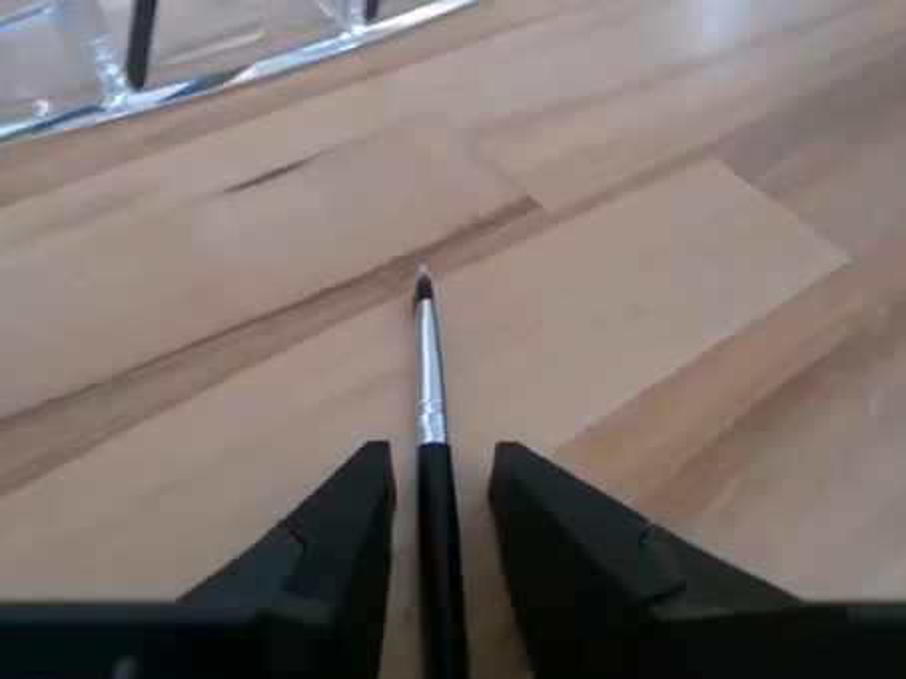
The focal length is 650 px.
Q: Where does the silver ferrule sit laterally compared with the fingertips, in millimetres? Reply in plain English.
A: Best guess: 3 mm to the left.
Q: In the approach direction, what's the distance between the fingertips and the silver ferrule, in millimetres? Reply in plain English.
A: 10 mm forward.
Q: Gripper-frame vertical error to the silver ferrule, in millimetres? Reply in plain English.
A: A correction of 10 mm up.
